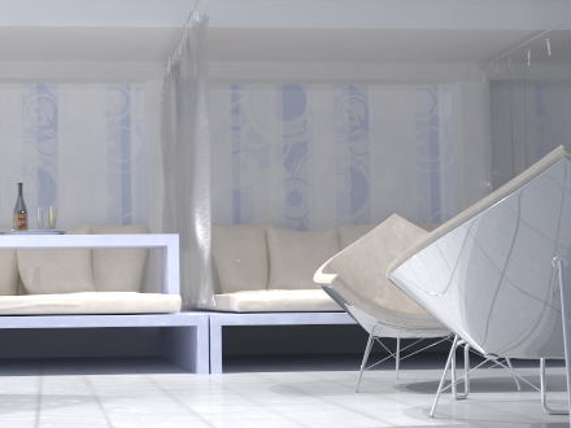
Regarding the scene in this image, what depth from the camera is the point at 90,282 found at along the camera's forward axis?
7376mm

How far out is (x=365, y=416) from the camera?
145 inches

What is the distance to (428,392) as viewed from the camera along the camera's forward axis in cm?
464

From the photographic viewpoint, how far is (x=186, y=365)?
622 cm

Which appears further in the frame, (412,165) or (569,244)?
(412,165)

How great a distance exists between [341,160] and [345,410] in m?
4.49

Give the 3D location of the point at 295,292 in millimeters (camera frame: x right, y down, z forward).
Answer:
(48, 412, 6076)

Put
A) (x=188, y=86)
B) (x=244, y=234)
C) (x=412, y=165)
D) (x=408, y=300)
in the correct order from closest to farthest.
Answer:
(x=408, y=300) < (x=188, y=86) < (x=244, y=234) < (x=412, y=165)

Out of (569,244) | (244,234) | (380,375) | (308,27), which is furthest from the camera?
(244,234)

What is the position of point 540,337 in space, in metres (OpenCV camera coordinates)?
(0.69, 0.34, 3.24)

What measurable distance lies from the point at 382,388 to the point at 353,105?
12.4ft

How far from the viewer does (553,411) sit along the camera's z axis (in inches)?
148

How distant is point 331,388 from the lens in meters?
4.84

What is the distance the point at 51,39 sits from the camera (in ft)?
23.1

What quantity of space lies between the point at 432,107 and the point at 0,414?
5.28 meters

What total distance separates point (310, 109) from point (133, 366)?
8.58 ft

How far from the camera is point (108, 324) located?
5652mm

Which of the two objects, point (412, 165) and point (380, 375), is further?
point (412, 165)

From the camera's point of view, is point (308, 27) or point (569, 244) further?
point (308, 27)

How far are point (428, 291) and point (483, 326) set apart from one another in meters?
0.18

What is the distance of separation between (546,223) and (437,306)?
1.37 ft

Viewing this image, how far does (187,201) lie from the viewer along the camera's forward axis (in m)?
6.64

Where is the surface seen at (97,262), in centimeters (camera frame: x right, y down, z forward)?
(-124, 32, 756)
